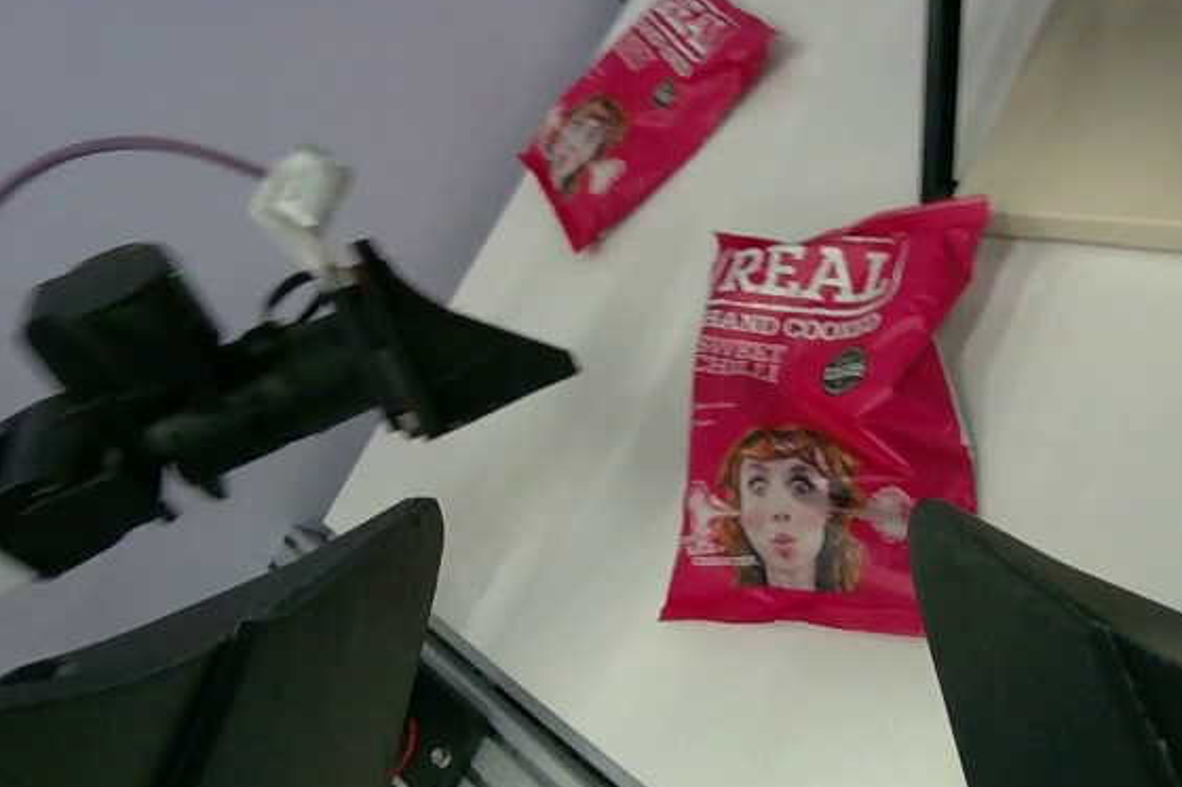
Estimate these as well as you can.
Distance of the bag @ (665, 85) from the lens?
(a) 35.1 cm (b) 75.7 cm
b

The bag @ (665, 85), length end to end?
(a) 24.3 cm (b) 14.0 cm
a

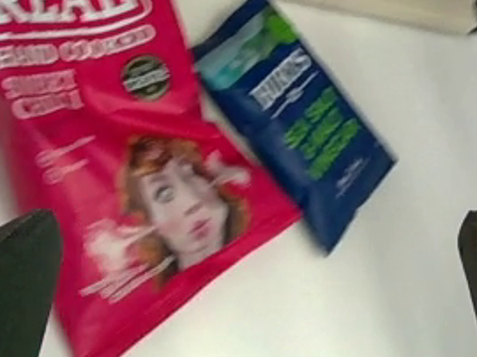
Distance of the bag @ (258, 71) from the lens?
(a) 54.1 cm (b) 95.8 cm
a

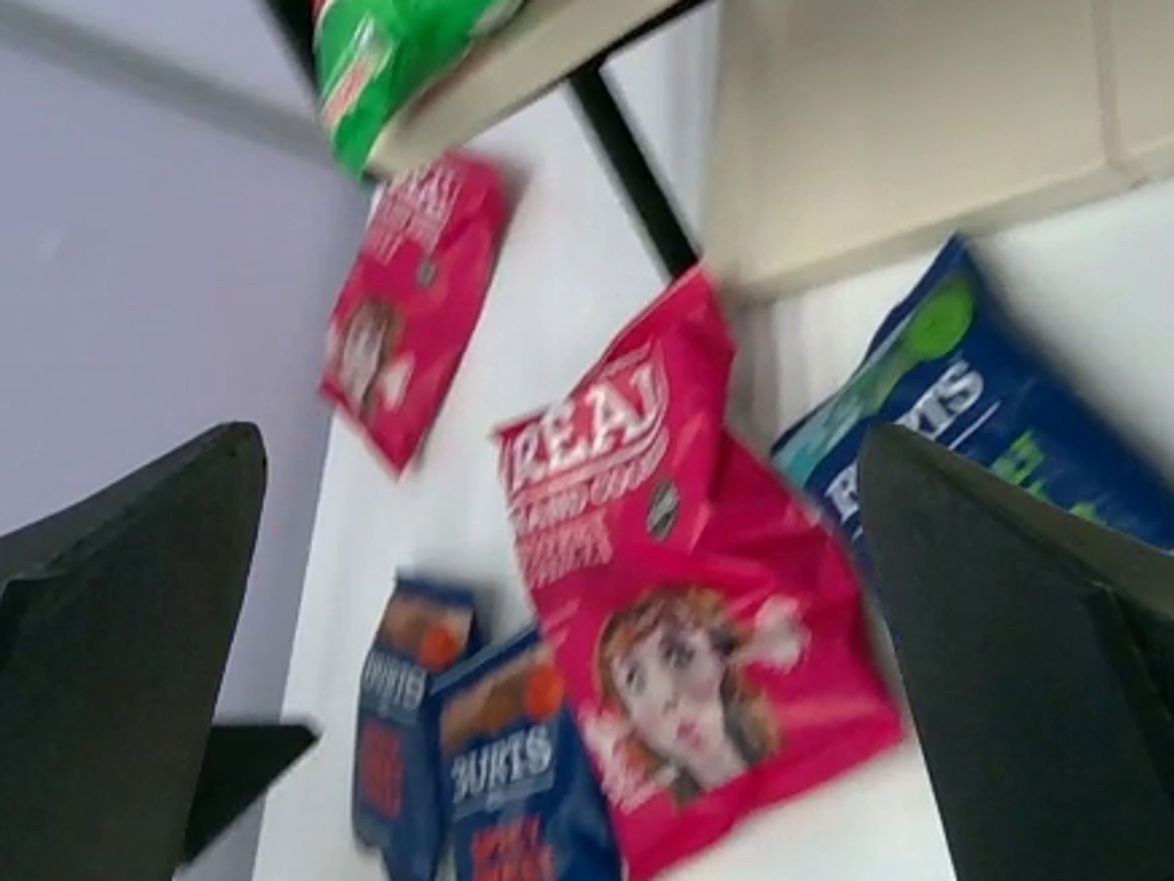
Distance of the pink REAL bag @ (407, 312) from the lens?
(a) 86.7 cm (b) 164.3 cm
a

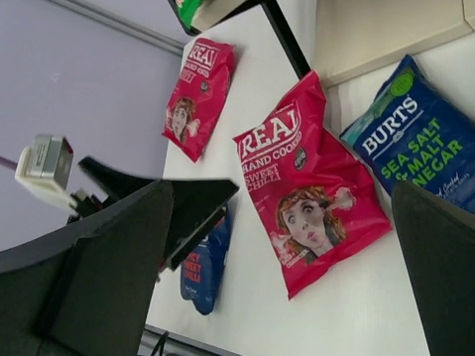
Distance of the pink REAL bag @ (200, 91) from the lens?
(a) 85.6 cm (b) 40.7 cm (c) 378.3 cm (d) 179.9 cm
a

